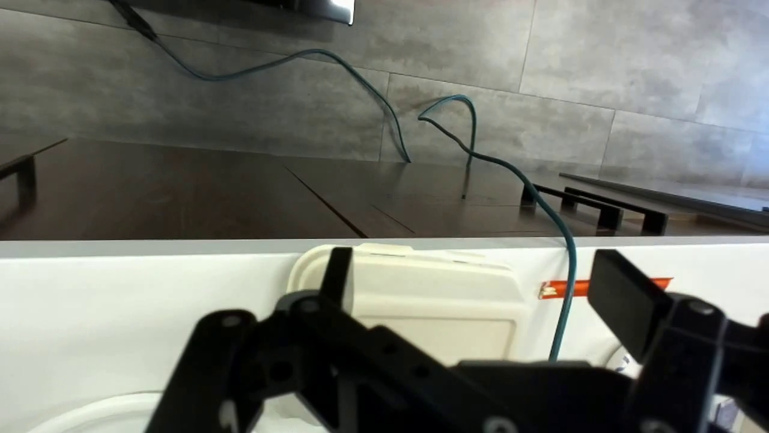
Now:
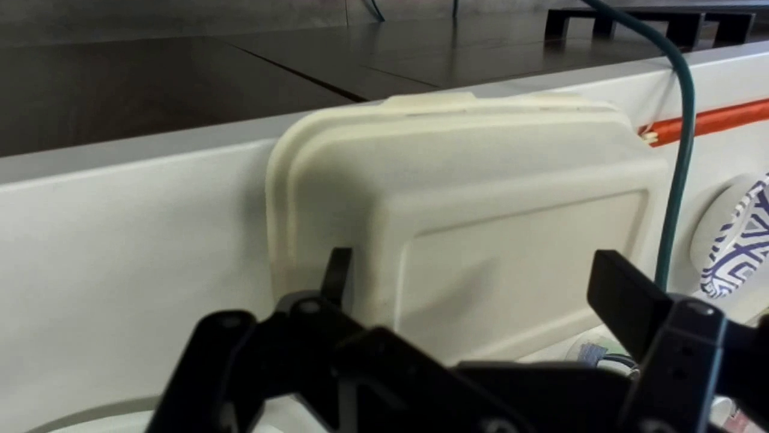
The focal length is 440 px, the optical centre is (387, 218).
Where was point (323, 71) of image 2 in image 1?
[344, 205]
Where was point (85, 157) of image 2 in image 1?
[205, 247]
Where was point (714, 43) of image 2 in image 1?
[641, 230]
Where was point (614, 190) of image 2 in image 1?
[489, 316]
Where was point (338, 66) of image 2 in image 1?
[356, 202]
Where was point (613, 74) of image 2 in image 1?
[523, 245]
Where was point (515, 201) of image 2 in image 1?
[421, 309]
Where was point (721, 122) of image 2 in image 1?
hidden
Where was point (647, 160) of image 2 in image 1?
[516, 303]
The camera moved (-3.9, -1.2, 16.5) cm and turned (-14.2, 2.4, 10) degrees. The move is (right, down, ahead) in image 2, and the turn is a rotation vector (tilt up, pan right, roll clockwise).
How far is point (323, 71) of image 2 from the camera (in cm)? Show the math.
Match in image 1: (344, 205)
Lens distortion: small
With the camera's turn undone = (344, 205) rotated by (14.2, -2.4, -10) degrees = (312, 103)
Parallax in y = 103 - 71 = 32 px
Pixels from centre = 103 - 218 = -115 px
Depth = (focal length * move down - pixels from centre * move ahead) / parallax = (440 * (-1.2) - (-115) * 16.5) / 32 = (-528 - (-1897.5)) / 32 = 1369.5 / 32 = 42.8 cm
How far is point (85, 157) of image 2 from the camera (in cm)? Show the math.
Match in image 1: (205, 247)
Lens distortion: small
With the camera's turn undone = (205, 247) rotated by (14.2, -2.4, -10) degrees = (180, 171)
Parallax in x = 180 - 85 = 95 px
Pixels from centre = 180 - 387 = -207 px
Depth = (focal length * move right - pixels from centre * move ahead) / parallax = (440 * (-3.9) - (-207) * 16.5) / 95 = (-1716 - (-3415.5)) / 95 = 1699.5 / 95 = 17.9 cm
